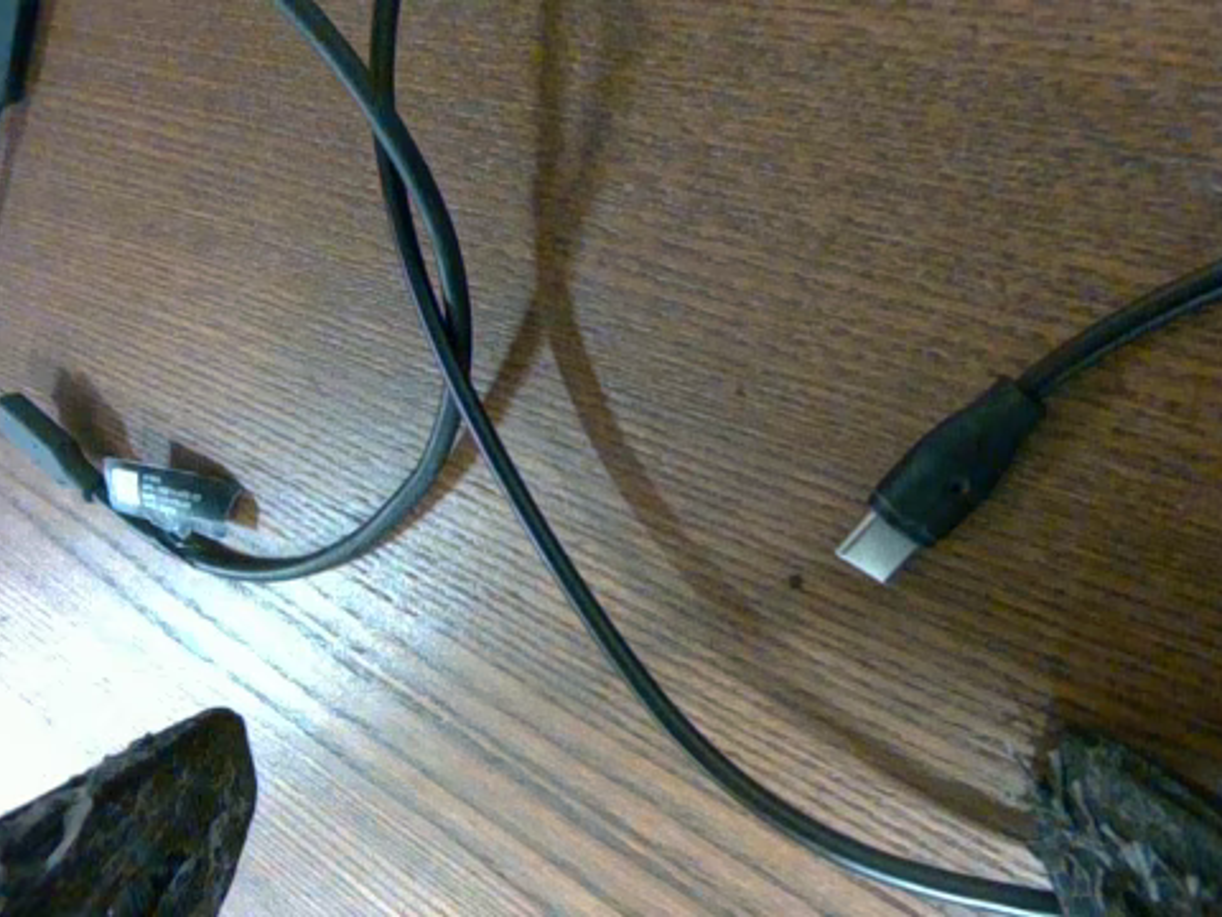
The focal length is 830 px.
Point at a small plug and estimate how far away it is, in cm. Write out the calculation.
Position in the image: (948, 472)
Endpoints: (855, 567), (1026, 396)
Size in pixels = sqrt((1026 - 855)^2 + (567 - 396)^2) = 242 px
True size ≈ 2.8 cm
Depth = focal length * true size / size in pixels = 830 * 2.8 / 242 = 9.6 cm
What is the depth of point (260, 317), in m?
0.159
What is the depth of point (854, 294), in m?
0.104
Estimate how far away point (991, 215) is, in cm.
9.6
